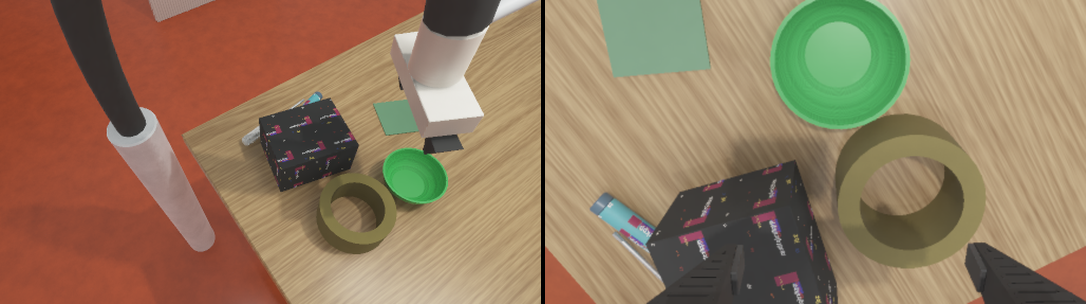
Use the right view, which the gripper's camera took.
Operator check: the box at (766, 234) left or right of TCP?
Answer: left
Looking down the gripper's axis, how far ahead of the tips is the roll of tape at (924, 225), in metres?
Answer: 0.143
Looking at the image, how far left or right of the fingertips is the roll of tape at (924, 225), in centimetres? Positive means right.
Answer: +7.2
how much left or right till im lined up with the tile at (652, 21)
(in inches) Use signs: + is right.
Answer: -5.4
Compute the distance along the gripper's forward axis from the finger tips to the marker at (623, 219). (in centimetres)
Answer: 15.0
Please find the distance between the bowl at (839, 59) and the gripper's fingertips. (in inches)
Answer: 7.0
